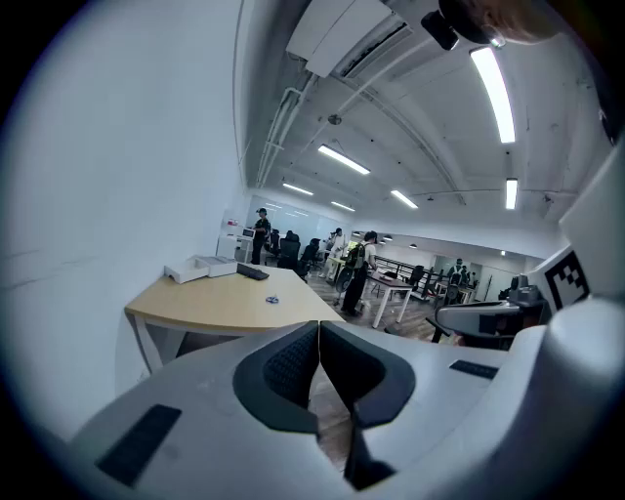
What is the distance between the camera and the desk at (x=226, y=304)? Answer: ~2.0 feet
quick q: the spot at pixel (x=294, y=140) under 19 feet from the cam? Yes or no? Answer: Yes
